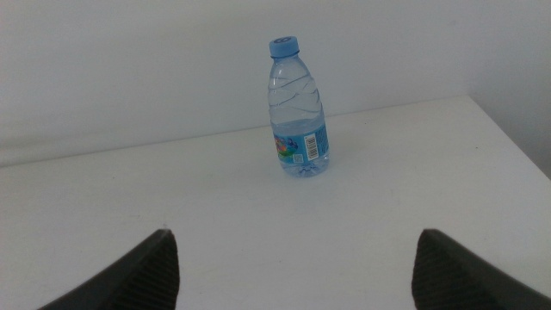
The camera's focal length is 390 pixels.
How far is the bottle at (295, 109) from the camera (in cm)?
46.5
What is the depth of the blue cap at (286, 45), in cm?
41.8
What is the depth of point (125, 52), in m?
0.602
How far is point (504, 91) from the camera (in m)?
0.603
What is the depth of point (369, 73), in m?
0.599
